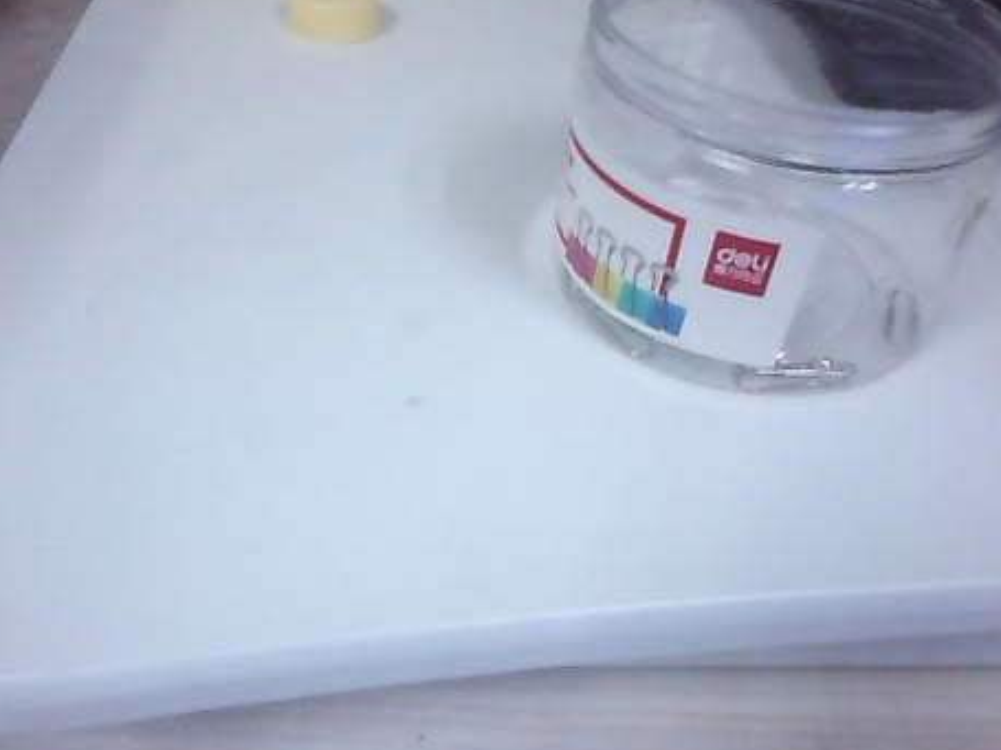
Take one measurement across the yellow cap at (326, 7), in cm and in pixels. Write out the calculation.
Real size ≈ 3.2 cm
Endpoints: (289, 7), (381, 7)
Size in the image = 381 - 289 = 92 px
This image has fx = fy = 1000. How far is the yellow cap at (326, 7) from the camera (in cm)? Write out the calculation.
Distance from the camera = focal length × real size / size in the image = 1000 × 3.2 / 92 = 34.8 cm
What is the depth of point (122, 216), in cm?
26.9
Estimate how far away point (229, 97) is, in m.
0.319
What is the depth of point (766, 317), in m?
0.220
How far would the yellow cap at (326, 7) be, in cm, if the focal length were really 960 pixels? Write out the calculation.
Distance from the camera = focal length × real size / size in the image = 960 × 3.2 / 92 = 33.4 cm
